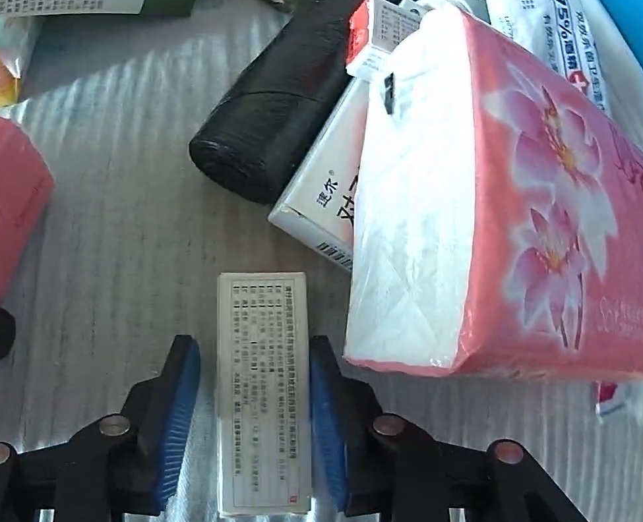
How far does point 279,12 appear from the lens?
200mm

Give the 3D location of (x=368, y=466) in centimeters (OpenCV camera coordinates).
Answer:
(1.1, 4.3, 7.7)

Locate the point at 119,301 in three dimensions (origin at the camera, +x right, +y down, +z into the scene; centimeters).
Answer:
(-7.5, 1.6, 13.8)

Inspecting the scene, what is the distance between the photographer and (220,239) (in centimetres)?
15.3

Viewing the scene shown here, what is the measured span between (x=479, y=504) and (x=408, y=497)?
22mm

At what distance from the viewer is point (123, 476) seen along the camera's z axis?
0.065 metres

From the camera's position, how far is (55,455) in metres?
0.063

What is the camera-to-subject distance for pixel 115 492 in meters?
0.061

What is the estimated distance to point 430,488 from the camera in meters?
0.067

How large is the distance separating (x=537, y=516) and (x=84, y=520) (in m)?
0.084

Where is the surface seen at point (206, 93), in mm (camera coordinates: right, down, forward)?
(-51, -77, 170)

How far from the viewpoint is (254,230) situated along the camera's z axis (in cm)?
15.7

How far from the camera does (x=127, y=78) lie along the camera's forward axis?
166 millimetres

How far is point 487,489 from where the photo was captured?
0.234 ft

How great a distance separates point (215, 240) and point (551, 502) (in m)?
0.139
